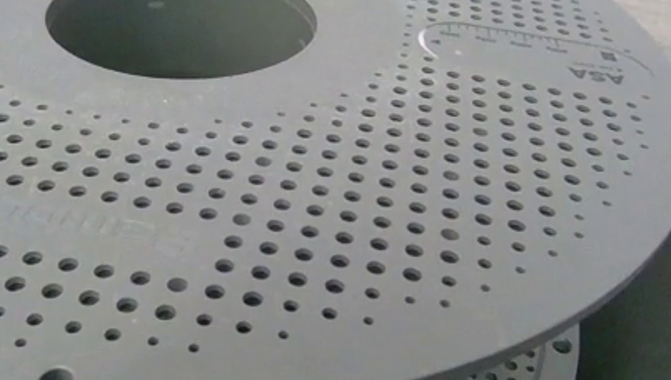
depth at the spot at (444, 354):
8.4 centimeters.
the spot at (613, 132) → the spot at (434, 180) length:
3.6 centimeters.
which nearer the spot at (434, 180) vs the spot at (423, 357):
The spot at (423, 357).
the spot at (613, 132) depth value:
12.4 centimeters.
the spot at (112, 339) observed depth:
8.2 centimeters.
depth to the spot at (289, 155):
11.0 centimeters.
